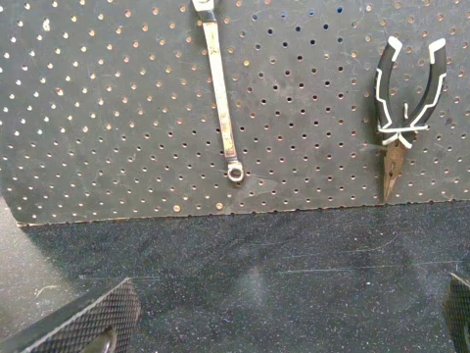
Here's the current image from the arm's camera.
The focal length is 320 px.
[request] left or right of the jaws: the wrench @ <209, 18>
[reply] Left!
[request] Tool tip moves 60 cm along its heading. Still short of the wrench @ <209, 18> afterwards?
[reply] no
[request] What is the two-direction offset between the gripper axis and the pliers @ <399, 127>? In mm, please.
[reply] Move 105 mm to the right and 27 mm down.
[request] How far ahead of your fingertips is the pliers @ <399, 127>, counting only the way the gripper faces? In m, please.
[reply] The pliers @ <399, 127>: 0.255 m.
